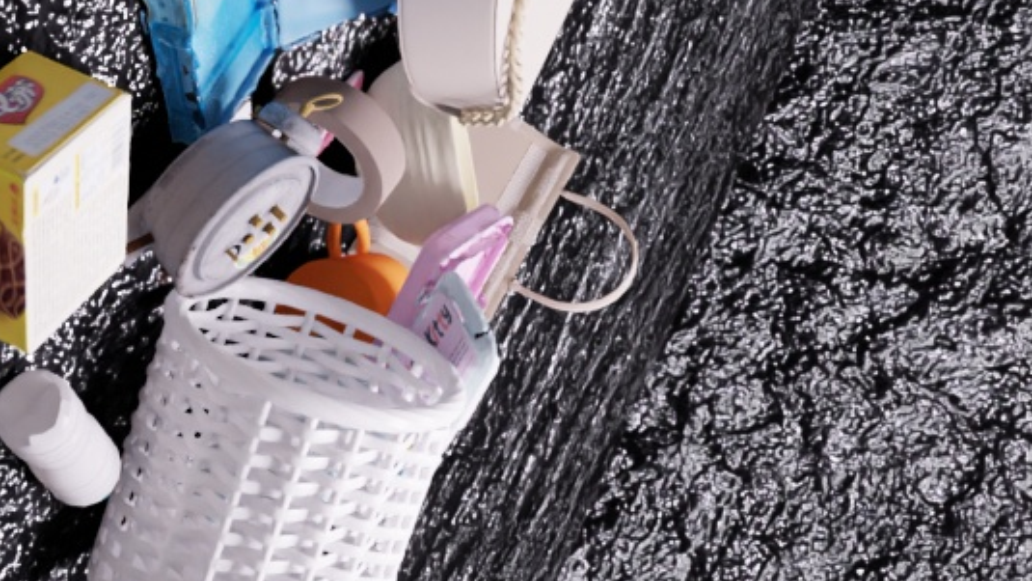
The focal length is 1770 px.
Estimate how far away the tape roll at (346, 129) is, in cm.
109.8
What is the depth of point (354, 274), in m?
1.242
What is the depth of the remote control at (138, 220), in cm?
102.2
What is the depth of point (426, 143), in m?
1.212
